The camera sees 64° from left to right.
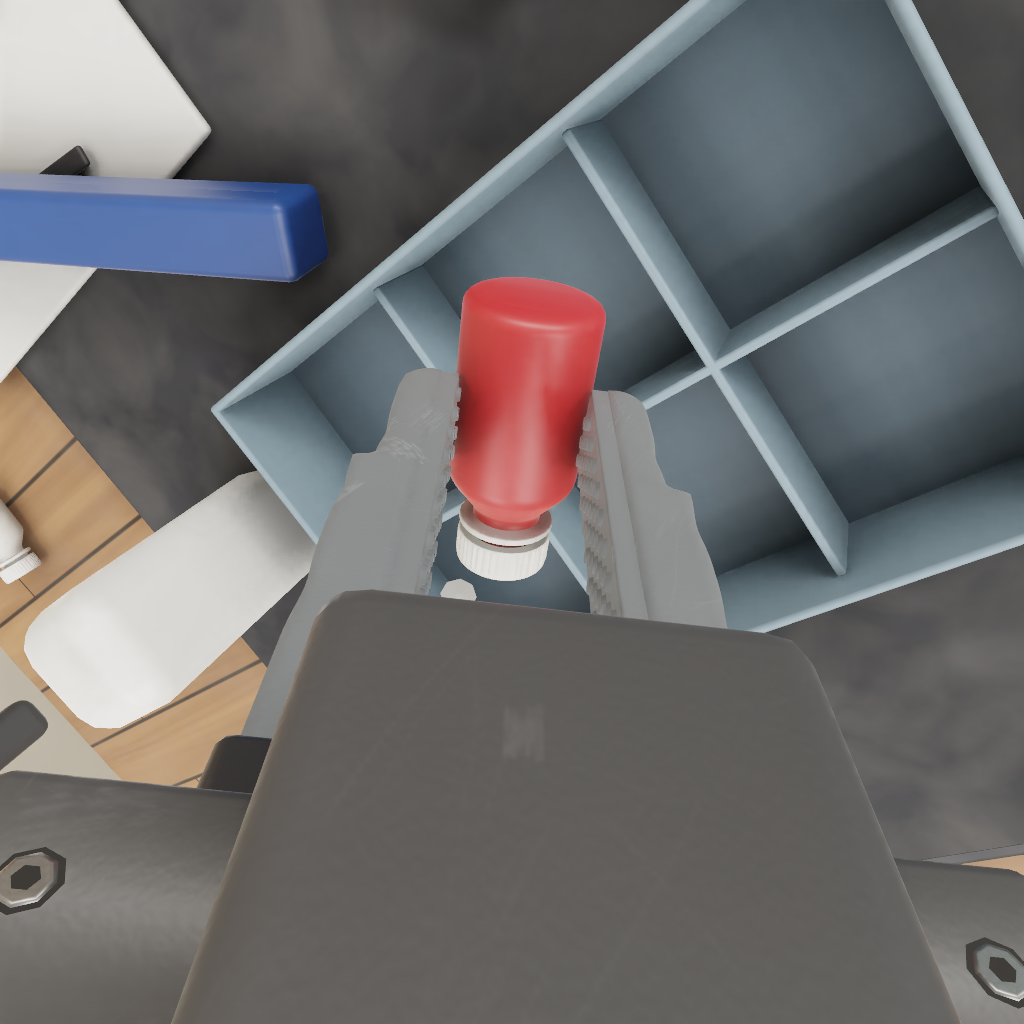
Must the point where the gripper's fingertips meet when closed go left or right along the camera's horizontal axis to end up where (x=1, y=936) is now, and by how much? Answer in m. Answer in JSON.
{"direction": "left", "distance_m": 0.034}

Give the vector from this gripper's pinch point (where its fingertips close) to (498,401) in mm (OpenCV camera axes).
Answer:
(-4, -2, -12)

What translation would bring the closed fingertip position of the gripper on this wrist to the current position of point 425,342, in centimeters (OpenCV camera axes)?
(-3.0, -3.7, 10.5)

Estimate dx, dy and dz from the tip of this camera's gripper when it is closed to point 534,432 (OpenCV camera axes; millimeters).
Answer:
(3, 4, -9)

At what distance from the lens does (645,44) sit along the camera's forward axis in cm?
19.4

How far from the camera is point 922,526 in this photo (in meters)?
0.25

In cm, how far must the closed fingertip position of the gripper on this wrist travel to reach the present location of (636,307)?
12.1

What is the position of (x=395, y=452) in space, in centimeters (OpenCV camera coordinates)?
(-1.8, -0.9, 13.0)

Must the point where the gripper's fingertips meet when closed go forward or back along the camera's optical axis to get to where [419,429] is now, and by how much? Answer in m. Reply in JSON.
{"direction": "back", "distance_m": 0.029}

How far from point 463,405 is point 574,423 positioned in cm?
2.2

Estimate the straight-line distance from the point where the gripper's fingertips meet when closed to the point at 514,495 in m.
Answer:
0.02

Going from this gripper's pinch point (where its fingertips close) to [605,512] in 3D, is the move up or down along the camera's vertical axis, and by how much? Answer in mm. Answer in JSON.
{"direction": "down", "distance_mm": 19}

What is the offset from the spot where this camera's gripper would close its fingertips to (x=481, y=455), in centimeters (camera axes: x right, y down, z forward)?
(-0.8, 0.8, -0.4)

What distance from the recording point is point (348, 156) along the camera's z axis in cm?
28.7

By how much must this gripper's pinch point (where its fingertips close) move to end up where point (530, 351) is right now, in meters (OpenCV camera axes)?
(0.002, -0.010, -0.018)

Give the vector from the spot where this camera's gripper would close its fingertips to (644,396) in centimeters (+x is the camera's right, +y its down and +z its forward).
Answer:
(3.9, -1.7, 8.7)

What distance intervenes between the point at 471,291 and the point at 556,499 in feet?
0.15

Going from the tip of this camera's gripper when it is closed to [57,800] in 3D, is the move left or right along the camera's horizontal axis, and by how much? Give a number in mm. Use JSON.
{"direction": "left", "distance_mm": 35}

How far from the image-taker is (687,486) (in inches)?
11.60

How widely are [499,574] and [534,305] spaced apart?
0.06m
